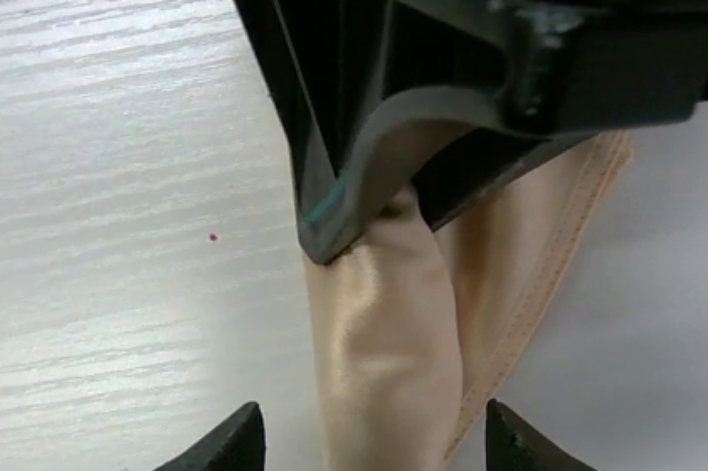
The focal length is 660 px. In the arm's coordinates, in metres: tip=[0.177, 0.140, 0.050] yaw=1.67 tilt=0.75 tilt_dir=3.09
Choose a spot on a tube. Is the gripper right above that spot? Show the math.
Tube: pixel (384, 434)
Going straight down, the gripper lands at: (365, 412)
Offset right in the image ≈ 0.004 m
Offset up in the image ≈ -0.005 m
Image right, in the arm's axes = (cos(yaw), sin(yaw)) = (cos(1.67), sin(1.67)) = (-0.099, 0.995)
Image up, in the arm's axes = (-sin(yaw), cos(yaw)) = (-0.995, -0.099)
Move = offset right * image right + offset up * image up = 0.004 * (-0.099, 0.995) + (-0.005) * (-0.995, -0.099) = (0.005, 0.004) m
New position = tip + move = (0.177, 0.140) + (0.005, 0.004) = (0.182, 0.144) m
Distance to move = sqrt(0.005^2 + 0.004^2) = 0.006 m
Lined up (within 0.02 m)? 0.006 < 0.02, so yes
